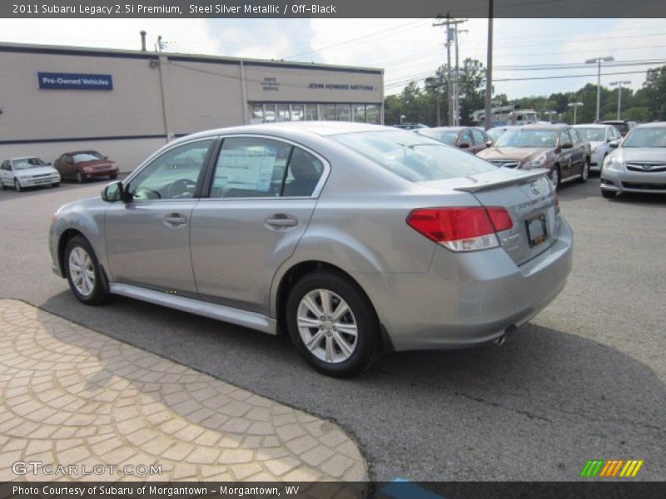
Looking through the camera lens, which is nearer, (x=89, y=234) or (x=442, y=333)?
(x=442, y=333)

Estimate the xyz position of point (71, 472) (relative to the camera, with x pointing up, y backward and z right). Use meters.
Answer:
(-1.13, -2.76, -1.32)

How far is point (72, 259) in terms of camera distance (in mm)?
5547

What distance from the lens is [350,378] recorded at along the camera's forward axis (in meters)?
3.60

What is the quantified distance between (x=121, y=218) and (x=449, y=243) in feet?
10.2

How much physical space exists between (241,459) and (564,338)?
2.65 m

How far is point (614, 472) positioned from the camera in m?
2.59

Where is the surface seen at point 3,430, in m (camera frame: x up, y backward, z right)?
(-1.06, -3.20, -1.93)

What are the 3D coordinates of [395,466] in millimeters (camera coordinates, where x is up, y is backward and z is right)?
(-1076, -2713, 308)

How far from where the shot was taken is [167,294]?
15.3ft

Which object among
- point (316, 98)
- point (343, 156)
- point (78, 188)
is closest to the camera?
point (343, 156)

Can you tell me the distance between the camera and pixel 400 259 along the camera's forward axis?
3.21 m

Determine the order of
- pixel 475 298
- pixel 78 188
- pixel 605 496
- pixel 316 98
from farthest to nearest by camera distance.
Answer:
pixel 316 98 → pixel 78 188 → pixel 475 298 → pixel 605 496

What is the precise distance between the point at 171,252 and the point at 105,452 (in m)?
1.87

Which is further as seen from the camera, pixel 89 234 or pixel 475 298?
pixel 89 234

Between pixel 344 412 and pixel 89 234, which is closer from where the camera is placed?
pixel 344 412

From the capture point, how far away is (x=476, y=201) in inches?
125

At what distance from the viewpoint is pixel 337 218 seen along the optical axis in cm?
345

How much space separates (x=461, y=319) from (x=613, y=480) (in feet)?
3.45

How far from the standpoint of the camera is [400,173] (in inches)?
139

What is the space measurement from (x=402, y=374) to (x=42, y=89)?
102ft

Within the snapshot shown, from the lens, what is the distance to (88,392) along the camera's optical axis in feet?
11.8

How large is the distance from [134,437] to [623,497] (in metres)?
2.48
